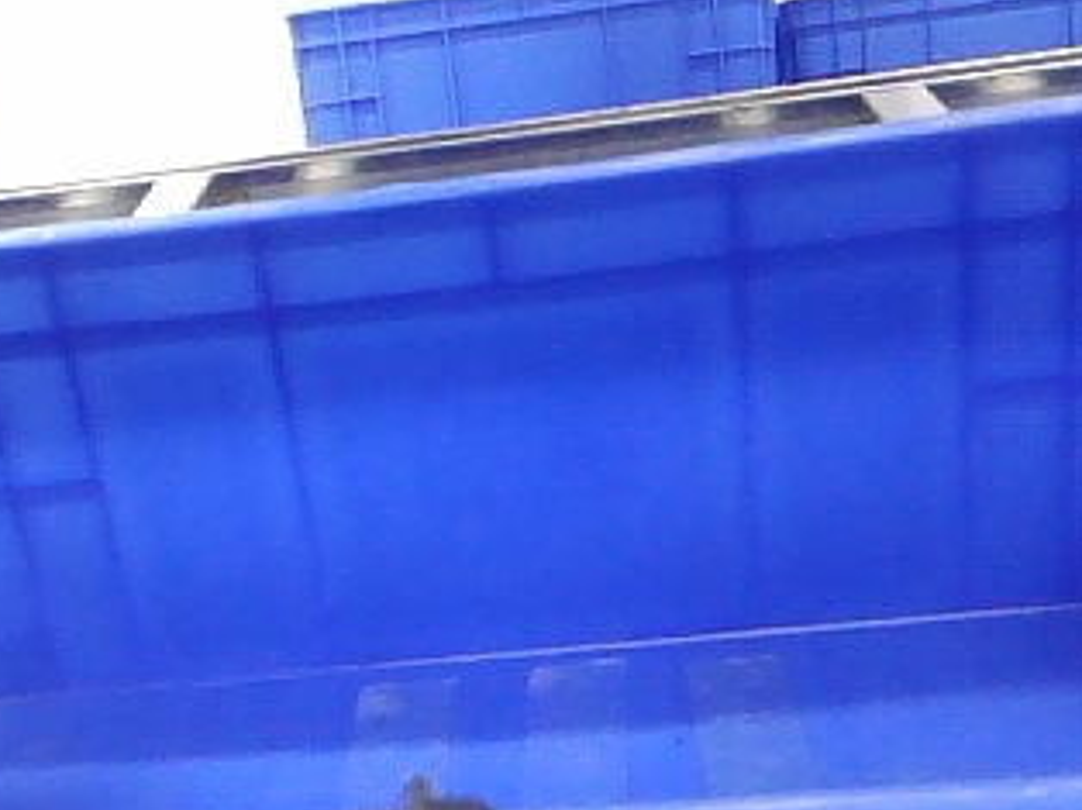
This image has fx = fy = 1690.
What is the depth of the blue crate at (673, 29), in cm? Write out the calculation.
Physical size ≈ 42.6 cm
Edge pixels: (302, 82), (773, 16)
Size in pixels = √((773 - 302)² + (82 - 16)²) = 476 px
Distance from the camera = focal length · physical size / size in pixels = 1690 · 42.6 / 476 = 151.2 cm
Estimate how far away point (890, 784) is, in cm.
47.3
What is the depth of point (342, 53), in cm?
155.8
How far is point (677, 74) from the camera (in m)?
1.53
